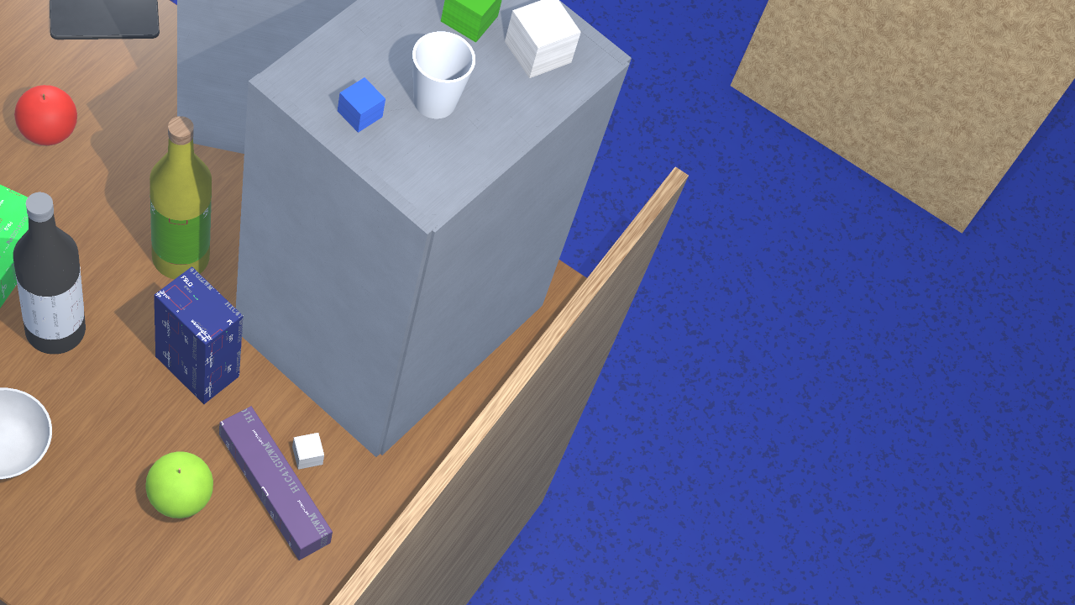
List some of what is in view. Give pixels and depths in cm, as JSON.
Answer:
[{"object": "cup", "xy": [440, 72], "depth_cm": 187.5}, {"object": "cube", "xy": [308, 450], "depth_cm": 222.3}]

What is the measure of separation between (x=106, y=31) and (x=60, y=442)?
0.637 meters

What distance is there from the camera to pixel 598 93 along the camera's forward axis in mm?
1935

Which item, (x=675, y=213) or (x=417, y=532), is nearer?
(x=417, y=532)

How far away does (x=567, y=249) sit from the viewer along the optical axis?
333.1 cm

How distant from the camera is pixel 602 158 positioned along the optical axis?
3448mm

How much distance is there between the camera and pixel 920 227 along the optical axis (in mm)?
3500

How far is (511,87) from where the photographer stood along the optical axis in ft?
6.263

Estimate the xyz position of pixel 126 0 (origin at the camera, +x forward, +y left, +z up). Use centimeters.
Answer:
(254.3, 59.1, 43.4)

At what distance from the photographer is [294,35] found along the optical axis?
7.276ft

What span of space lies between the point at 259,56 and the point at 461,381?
1.632 ft

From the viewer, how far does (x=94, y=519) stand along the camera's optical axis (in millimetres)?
2164

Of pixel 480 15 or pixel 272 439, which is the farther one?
pixel 272 439

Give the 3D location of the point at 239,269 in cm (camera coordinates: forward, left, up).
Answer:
(218.4, 36.8, 4.1)

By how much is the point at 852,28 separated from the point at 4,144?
1.603 meters

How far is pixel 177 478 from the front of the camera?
2.130 metres

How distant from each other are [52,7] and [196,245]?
0.485m

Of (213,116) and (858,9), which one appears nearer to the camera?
(213,116)
